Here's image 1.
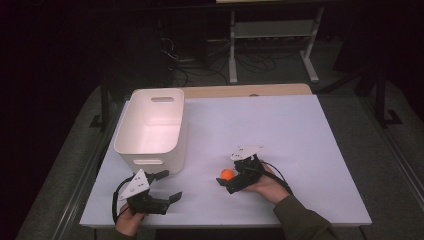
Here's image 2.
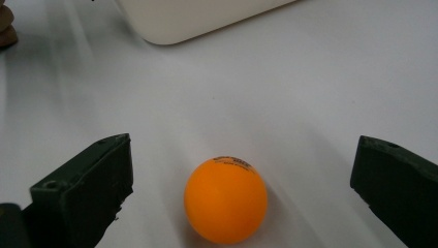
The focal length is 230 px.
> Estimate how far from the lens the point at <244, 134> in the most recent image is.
Around 0.15 m.
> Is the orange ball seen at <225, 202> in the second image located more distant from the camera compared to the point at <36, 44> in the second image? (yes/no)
no
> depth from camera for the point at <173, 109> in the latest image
About 0.17 m from the camera.
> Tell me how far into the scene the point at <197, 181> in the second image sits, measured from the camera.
Roughly 0.10 m.
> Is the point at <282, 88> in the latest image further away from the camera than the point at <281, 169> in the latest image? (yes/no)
yes
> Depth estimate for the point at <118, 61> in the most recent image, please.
The depth is 0.20 m.
